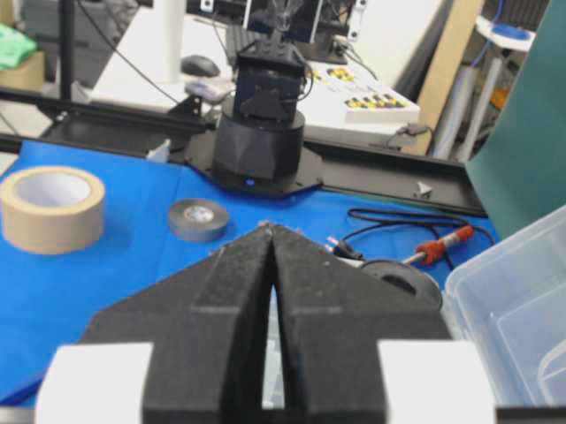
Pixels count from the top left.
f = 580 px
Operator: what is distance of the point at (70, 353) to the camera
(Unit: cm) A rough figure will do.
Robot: 8
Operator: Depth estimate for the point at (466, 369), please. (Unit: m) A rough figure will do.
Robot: 0.08
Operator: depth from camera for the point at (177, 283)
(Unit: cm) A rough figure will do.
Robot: 11
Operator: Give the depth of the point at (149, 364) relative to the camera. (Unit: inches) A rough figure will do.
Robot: 3
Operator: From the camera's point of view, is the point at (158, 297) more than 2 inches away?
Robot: Yes.
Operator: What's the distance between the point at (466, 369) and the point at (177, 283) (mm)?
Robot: 54
